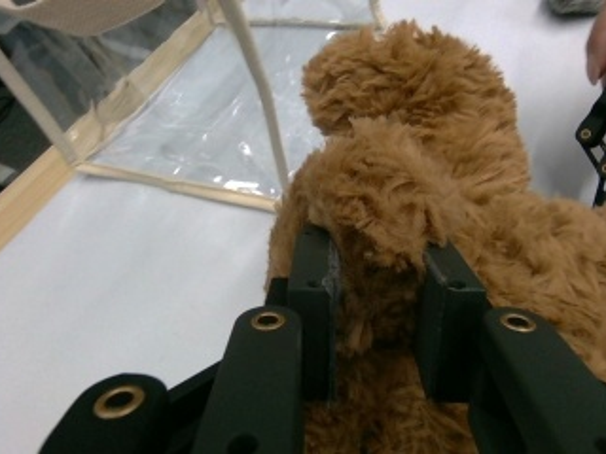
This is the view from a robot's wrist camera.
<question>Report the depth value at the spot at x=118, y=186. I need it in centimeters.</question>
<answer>about 35.9 centimeters</answer>
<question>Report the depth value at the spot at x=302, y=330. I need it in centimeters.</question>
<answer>about 7.4 centimeters</answer>
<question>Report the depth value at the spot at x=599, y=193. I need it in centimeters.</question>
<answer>about 21.7 centimeters</answer>
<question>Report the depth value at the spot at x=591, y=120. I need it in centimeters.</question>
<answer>about 21.9 centimeters</answer>
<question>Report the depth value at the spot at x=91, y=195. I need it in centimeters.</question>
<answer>about 36.0 centimeters</answer>
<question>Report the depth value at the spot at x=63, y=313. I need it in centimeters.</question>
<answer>about 29.6 centimeters</answer>
